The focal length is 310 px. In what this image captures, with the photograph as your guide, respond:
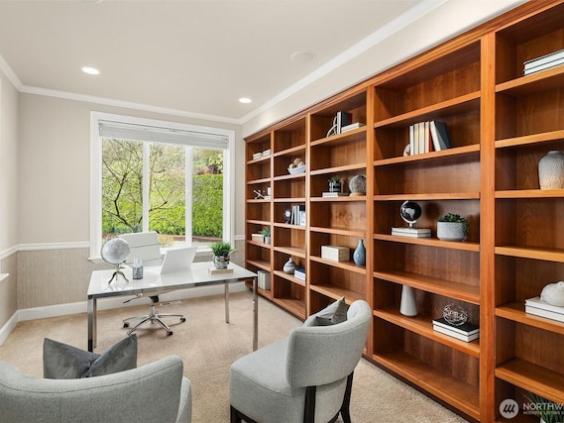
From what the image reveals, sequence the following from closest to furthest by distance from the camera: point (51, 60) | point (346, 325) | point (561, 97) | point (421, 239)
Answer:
point (346, 325), point (561, 97), point (421, 239), point (51, 60)

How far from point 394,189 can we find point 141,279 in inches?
88.6

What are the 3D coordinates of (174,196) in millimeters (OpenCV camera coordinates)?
(-1542, -214, 4388)

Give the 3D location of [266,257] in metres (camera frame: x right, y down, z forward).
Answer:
(-0.25, 0.72, 4.85)

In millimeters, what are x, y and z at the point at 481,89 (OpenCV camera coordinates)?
(1169, -717, 1846)

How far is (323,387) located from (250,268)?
11.1ft

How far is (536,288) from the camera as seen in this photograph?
1.85 metres

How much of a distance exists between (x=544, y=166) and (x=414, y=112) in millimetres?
874

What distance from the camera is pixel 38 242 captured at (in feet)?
11.4

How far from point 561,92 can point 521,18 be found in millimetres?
467

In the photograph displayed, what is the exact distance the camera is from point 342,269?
3379mm

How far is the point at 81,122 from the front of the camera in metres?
3.70

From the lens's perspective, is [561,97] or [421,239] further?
[421,239]

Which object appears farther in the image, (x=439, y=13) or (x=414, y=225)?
(x=414, y=225)

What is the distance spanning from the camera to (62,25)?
7.39ft

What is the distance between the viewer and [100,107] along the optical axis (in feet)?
12.5

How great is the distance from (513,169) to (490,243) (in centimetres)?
51

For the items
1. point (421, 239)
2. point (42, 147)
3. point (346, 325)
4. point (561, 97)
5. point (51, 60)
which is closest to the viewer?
point (346, 325)

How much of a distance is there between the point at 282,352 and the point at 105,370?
106cm

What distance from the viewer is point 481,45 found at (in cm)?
186

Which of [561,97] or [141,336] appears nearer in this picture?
[561,97]

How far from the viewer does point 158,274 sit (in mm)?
2643

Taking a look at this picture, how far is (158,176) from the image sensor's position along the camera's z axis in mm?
4277
